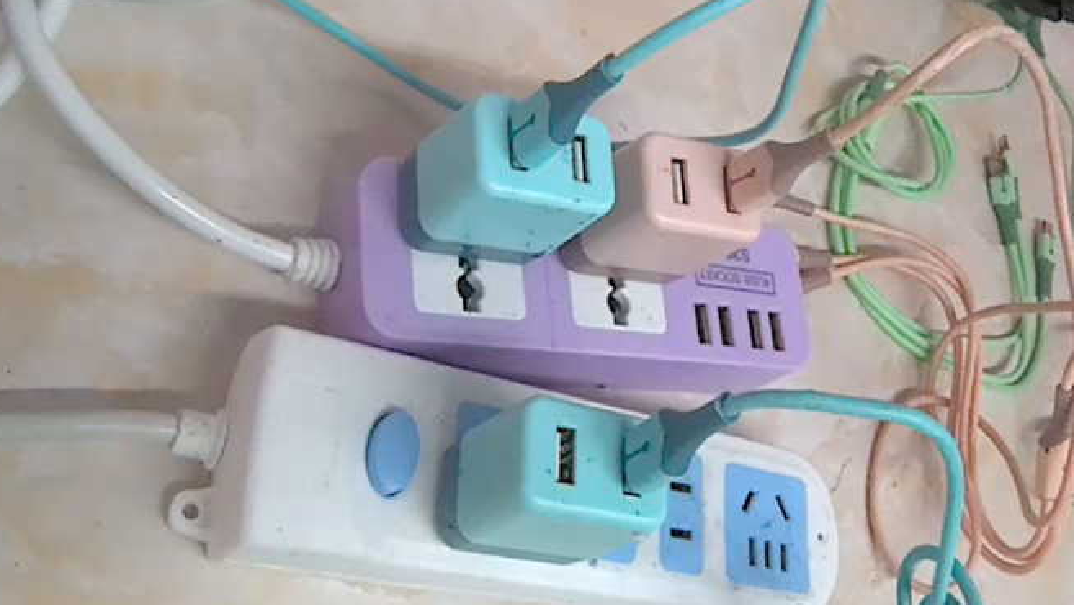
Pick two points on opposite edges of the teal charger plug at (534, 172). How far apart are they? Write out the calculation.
Real span ≈ 5.1 cm
Edge pixels: (411, 187), (611, 164)
Apparent span = sqrt((611 - 411)^2 + (187 - 164)^2) = 201 px
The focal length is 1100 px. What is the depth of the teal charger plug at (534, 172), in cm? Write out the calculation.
Depth = focal length * real span / apparent span = 1100 * 5.1 / 201 = 27.9 cm
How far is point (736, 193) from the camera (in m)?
0.298
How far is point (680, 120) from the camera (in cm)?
41.0
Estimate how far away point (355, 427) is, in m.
0.270
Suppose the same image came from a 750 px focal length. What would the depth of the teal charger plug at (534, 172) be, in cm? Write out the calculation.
Depth = focal length * real span / apparent span = 750 * 5.1 / 201 = 19.0 cm
